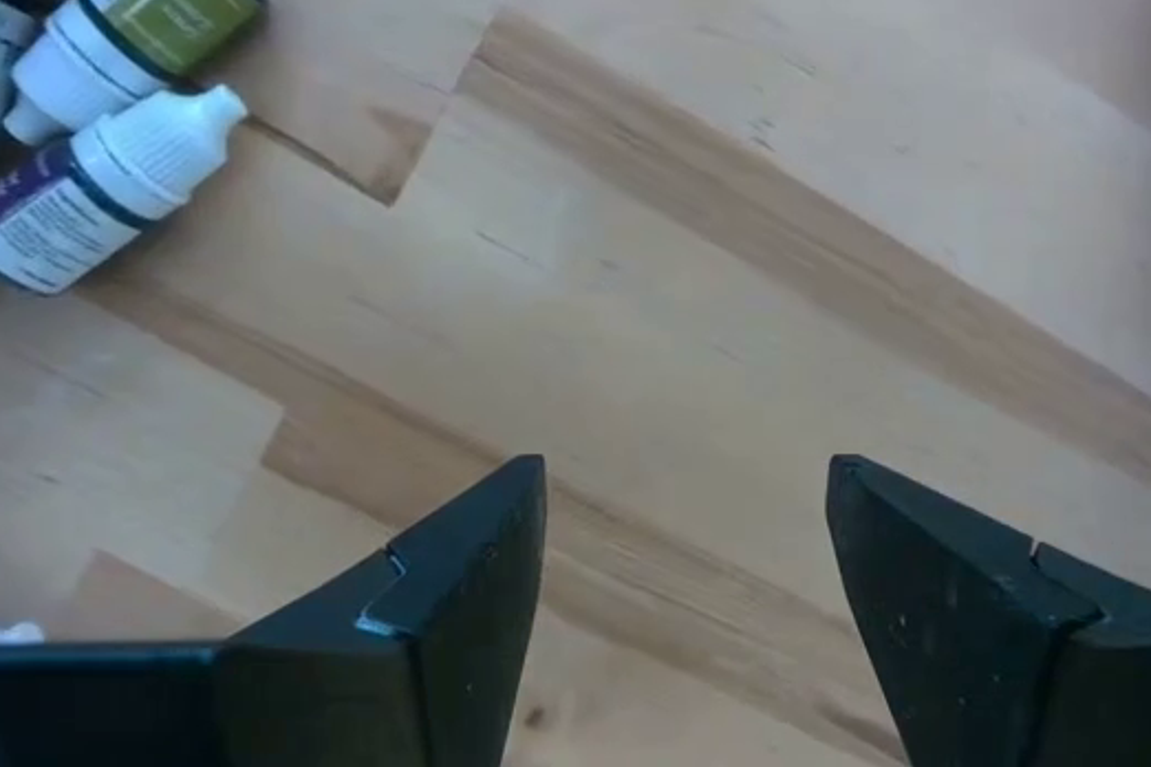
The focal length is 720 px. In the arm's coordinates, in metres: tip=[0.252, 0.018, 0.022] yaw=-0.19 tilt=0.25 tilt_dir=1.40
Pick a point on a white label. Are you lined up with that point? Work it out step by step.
White label: at (58, 234)
Going straight down, the gripper lands at: (690, 447)
Gap right in the image ~ -0.108 m
Gap up in the image ~ 0.040 m
Image right, in the arm's axes = (cos(yaw), sin(yaw)) = (cos(-0.19), sin(-0.19)) = (0.982, -0.189)
Image up, in the arm's axes = (-sin(yaw), cos(yaw)) = (0.189, 0.982)
Move = gap right * image right + gap up * image up = -0.108 * (0.982, -0.189) + 0.040 * (0.189, 0.982) = (-0.098, 0.060) m
Goal = tip + move = (0.252, 0.018) + (-0.098, 0.060) = (0.154, 0.078) m
Distance to move = sqrt((-0.098)**2 + 0.060**2) = 0.115 m
Lined up (within 0.02 m)? 0.115 >= 0.02, so no
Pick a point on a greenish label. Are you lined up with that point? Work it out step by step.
Greenish label: at (177, 14)
Going straight down, the gripper lands at: (690, 447)
Gap right in the image ~ -0.087 m
Gap up in the image ~ 0.076 m
Image right, in the arm's axes = (cos(yaw), sin(yaw)) = (cos(-0.19), sin(-0.19)) = (0.982, -0.189)
Image up, in the arm's axes = (-sin(yaw), cos(yaw)) = (0.189, 0.982)
Move = gap right * image right + gap up * image up = -0.087 * (0.982, -0.189) + 0.076 * (0.189, 0.982) = (-0.071, 0.091) m
Goal = tip + move = (0.252, 0.018) + (-0.071, 0.091) = (0.181, 0.109) m
Distance to move = sqrt((-0.071)**2 + 0.091**2) = 0.115 m
Lined up (within 0.02 m)? 0.115 >= 0.02, so no
